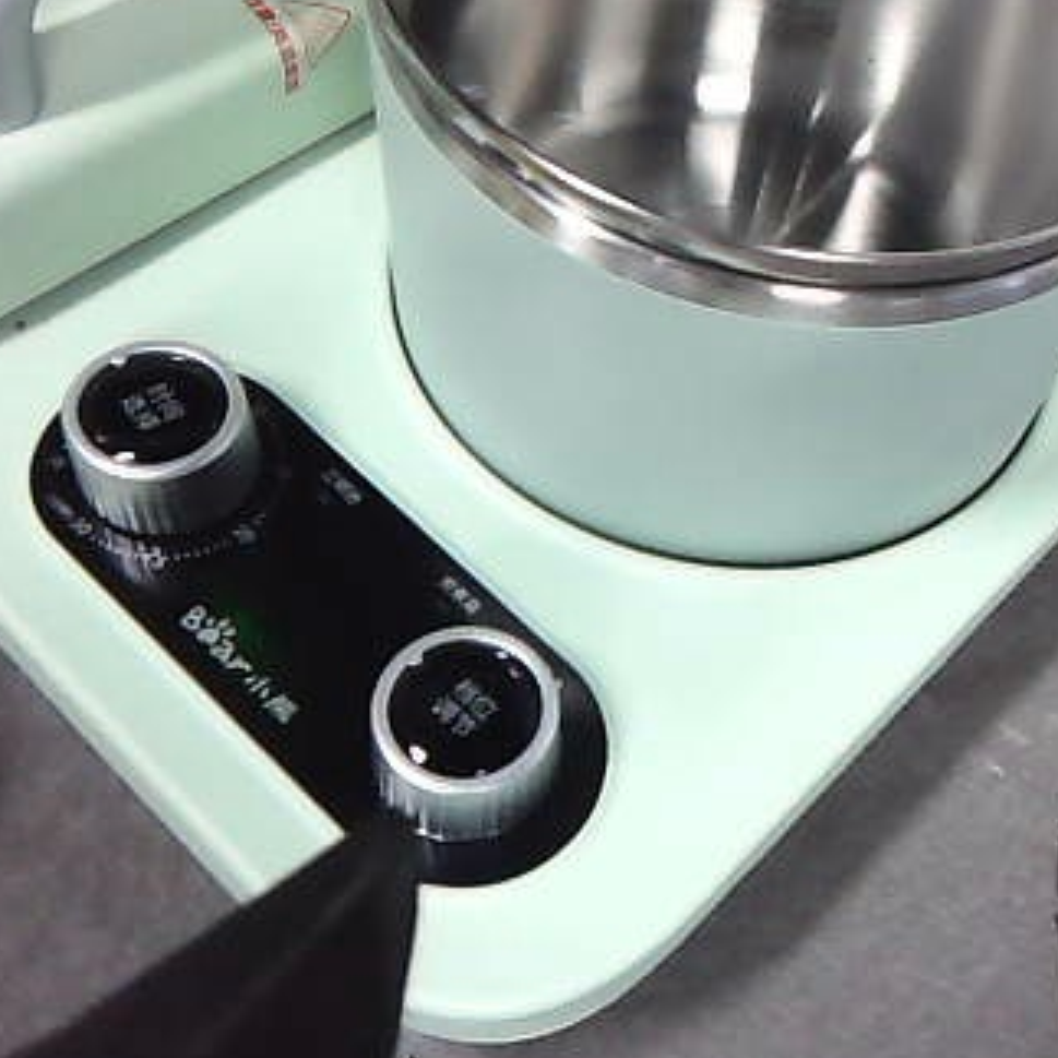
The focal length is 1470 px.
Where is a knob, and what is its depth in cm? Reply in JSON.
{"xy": [162, 437], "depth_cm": 27.6}
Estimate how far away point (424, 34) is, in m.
0.272
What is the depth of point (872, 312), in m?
0.237
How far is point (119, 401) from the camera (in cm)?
27.8
